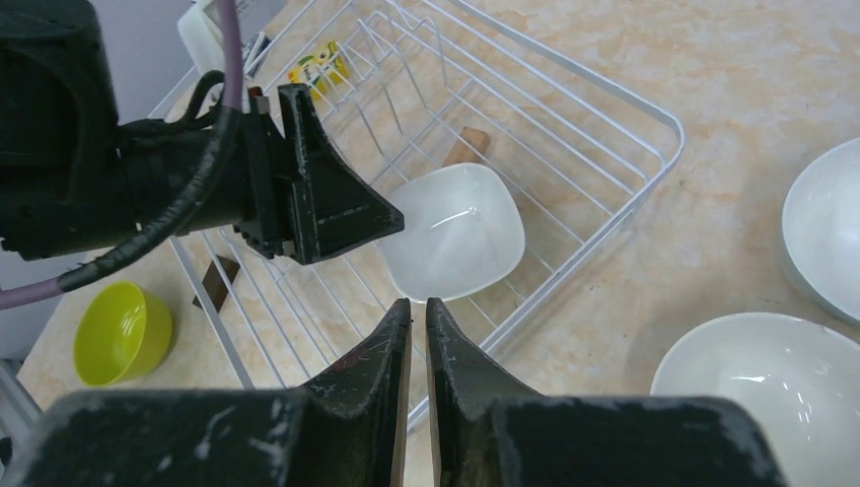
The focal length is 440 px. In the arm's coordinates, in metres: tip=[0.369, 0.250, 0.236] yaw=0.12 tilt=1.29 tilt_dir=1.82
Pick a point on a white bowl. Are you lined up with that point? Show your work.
White bowl: pixel (457, 249)
Spot straight below the gripper: (531, 374)
Gap right in the picture ≈ -0.044 m
Gap up in the picture ≈ 0.095 m
Picture right, in the arm's axes = (cos(yaw), sin(yaw)) = (cos(0.12), sin(0.12)) = (0.993, 0.120)
Picture up, in the arm's axes = (-sin(yaw), cos(yaw)) = (-0.120, 0.993)
Move = gap right × picture right + gap up × picture up = -0.044 × (0.993, 0.120) + 0.095 × (-0.120, 0.993) = (-0.055, 0.089) m
Target = tip + move = (0.369, 0.250) + (-0.055, 0.089) = (0.314, 0.339) m
Length of the move = √((-0.055)² + 0.089²) = 0.105 m
Lined up (within 0.02 m)? 0.105 ≥ 0.02, so no
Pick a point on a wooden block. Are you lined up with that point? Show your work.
Wooden block: pixel (482, 142)
Spot straight below the gripper: (531, 374)
Gap right in the picture ≈ -0.023 m
Gap up in the picture ≈ 0.201 m
Picture right, in the arm's axes = (cos(yaw), sin(yaw)) = (cos(0.12), sin(0.12)) = (0.993, 0.120)
Picture up, in the arm's axes = (-sin(yaw), cos(yaw)) = (-0.120, 0.993)
Move = gap right × picture right + gap up × picture up = -0.023 × (0.993, 0.120) + 0.201 × (-0.120, 0.993) = (-0.047, 0.197) m
Target = tip + move = (0.369, 0.250) + (-0.047, 0.197) = (0.322, 0.447) m
Length of the move = √((-0.047)² + 0.197²) = 0.203 m
Lined up (within 0.02 m)? 0.203 ≥ 0.02, so no
